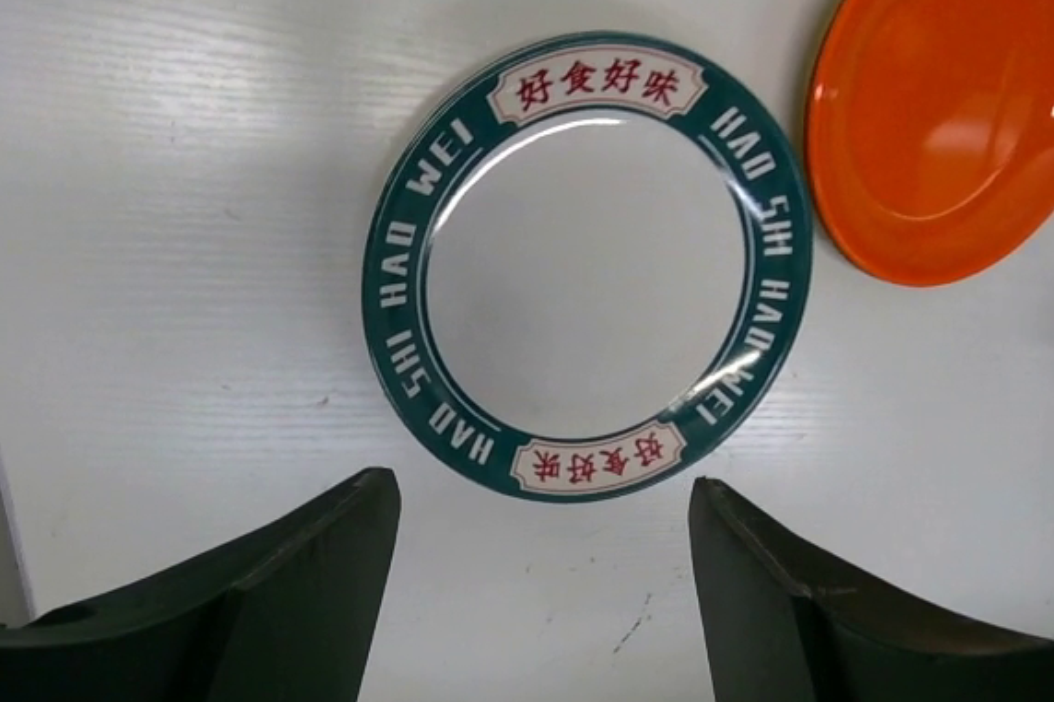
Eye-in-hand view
(1) How much is the width of the white lettered plate?
Solution: approximately 7.0 inches
